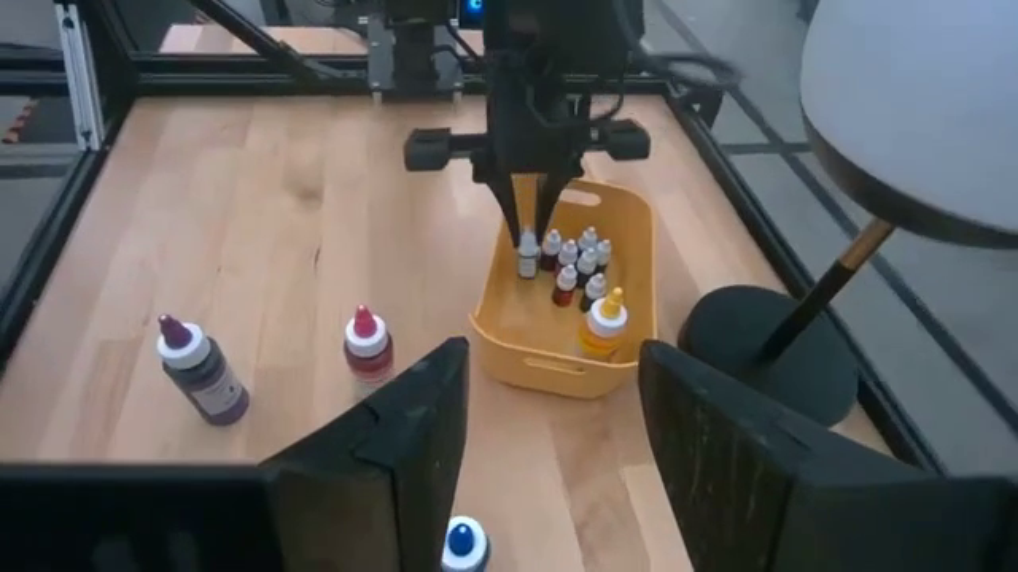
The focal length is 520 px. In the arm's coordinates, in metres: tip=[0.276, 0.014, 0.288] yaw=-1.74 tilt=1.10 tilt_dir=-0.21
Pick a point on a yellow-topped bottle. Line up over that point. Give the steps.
Yellow-topped bottle: at (602, 331)
Where the gripper would land: below the picture
Gap right in the picture: about 0.075 m
Gap up in the picture: about 0.169 m
Picture right, in the arm's axes = (cos(yaw), sin(yaw)) = (cos(-1.74), sin(-1.74)) = (-0.168, -0.986)
Picture up, in the arm's axes = (-sin(yaw), cos(yaw)) = (0.986, -0.168)
Move = gap right * picture right + gap up * picture up = 0.075 * (-0.168, -0.986) + 0.169 * (0.986, -0.168) = (0.154, -0.102) m
Target = tip + move = (0.276, 0.014) + (0.154, -0.102) = (0.430, -0.088) m
Distance to move = sqrt(0.154^2 + (-0.102)^2) = 0.185 m
Lined up to begin with (within 0.02 m)? 0.185 >= 0.02, so no
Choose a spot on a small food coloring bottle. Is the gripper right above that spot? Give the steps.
Small food coloring bottle: at (567, 275)
Where the gripper would land: below the picture
Gap right in the picture: about 0.062 m
Gap up in the picture: about 0.264 m
Picture right, in the arm's axes = (cos(yaw), sin(yaw)) = (cos(-1.74), sin(-1.74)) = (-0.168, -0.986)
Picture up, in the arm's axes = (-sin(yaw), cos(yaw)) = (0.986, -0.168)
Move = gap right * picture right + gap up * picture up = 0.062 * (-0.168, -0.986) + 0.264 * (0.986, -0.168) = (0.250, -0.105) m
Target = tip + move = (0.276, 0.014) + (0.250, -0.105) = (0.526, -0.091) m
Distance to move = sqrt(0.250^2 + (-0.105)^2) = 0.271 m
Lined up (within 0.02 m)? 0.271 >= 0.02, so no
